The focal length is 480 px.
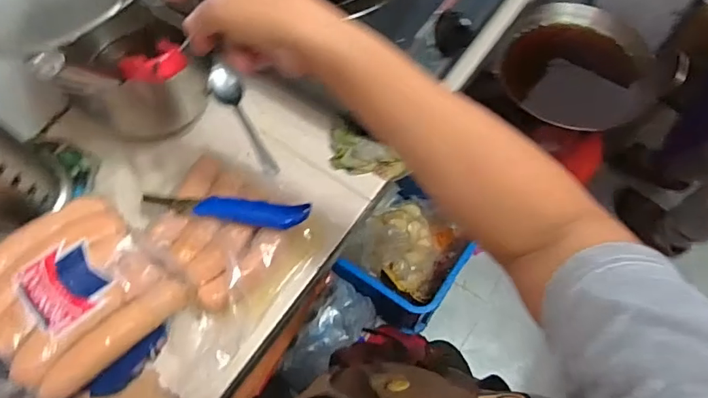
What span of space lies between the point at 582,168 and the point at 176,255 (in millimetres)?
901

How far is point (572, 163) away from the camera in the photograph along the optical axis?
1.033m

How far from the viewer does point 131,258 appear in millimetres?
465

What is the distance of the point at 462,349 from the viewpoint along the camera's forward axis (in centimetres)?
129.9

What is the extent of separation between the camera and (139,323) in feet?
1.485

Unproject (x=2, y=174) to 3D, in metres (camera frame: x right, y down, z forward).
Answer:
(-0.341, -0.024, 0.465)

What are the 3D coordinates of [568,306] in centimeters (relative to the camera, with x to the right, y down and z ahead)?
(11.7, 5.9, 26.1)

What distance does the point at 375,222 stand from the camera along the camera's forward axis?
4.033 ft

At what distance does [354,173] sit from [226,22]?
29.0cm

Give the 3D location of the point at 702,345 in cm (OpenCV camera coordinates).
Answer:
(15.1, 6.3, 20.7)

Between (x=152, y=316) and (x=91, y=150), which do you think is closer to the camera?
(x=152, y=316)

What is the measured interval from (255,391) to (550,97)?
1.073 meters

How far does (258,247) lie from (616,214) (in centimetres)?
129.1

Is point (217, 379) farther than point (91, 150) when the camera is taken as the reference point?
No

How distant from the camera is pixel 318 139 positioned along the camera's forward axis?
606 mm

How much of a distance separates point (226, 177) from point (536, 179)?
36.0cm

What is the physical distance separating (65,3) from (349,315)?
75.7cm

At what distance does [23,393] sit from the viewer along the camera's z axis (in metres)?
0.418

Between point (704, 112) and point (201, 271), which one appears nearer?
point (201, 271)

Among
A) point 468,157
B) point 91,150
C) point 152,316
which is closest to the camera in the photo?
point 468,157

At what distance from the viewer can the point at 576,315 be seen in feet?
0.838

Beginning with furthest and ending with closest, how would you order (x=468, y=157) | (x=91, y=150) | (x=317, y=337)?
(x=317, y=337)
(x=91, y=150)
(x=468, y=157)

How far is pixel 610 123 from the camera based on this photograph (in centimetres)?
120.7
